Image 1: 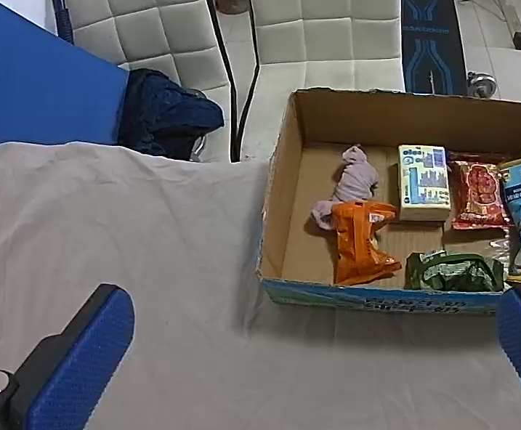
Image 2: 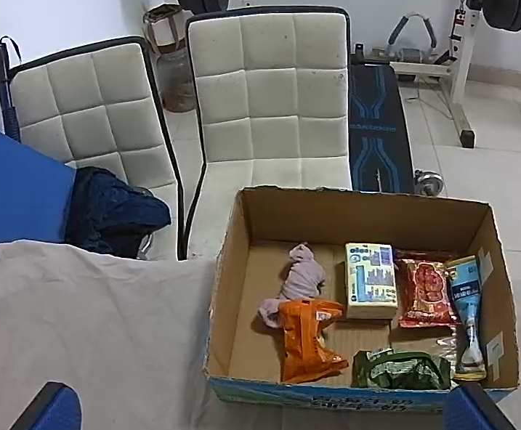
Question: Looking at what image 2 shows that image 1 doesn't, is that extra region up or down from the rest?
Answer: Up.

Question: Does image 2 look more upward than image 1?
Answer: Yes.

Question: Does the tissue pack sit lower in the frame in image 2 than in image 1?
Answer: Yes.

